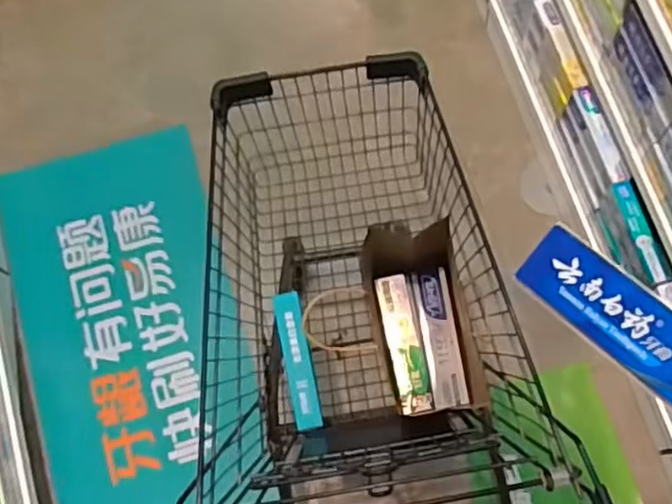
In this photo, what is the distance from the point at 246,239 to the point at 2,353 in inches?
29.25

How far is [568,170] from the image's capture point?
155.2 centimetres

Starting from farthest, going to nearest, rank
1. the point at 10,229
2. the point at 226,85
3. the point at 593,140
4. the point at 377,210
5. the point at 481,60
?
1. the point at 481,60
2. the point at 10,229
3. the point at 593,140
4. the point at 377,210
5. the point at 226,85

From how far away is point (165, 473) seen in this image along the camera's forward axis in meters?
1.50

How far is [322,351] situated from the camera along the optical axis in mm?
1170

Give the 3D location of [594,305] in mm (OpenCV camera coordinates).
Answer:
(191, 39, 476)

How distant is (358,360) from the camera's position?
117.1 cm

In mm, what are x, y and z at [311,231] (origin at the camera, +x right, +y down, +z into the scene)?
(-40, -31, 1248)

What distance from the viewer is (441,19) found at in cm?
197.6

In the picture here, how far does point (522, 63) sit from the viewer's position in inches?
65.86

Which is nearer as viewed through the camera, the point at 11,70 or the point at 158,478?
the point at 158,478

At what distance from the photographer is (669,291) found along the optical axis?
4.188 ft

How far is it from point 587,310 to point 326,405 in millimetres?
736

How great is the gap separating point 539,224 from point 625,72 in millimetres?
502

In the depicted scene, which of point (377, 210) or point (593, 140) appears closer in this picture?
point (377, 210)

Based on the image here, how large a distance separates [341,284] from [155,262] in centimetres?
65.1

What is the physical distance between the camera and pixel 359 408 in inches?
45.30

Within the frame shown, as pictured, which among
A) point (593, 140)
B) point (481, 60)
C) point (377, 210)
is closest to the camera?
point (377, 210)

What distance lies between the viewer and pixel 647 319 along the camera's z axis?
1.503 ft

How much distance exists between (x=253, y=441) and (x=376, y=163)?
21.56 inches

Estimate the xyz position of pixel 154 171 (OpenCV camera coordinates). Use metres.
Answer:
(-0.438, -0.187, 1.760)

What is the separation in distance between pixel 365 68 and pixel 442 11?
1.03 m

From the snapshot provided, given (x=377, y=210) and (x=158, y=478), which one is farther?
(x=158, y=478)
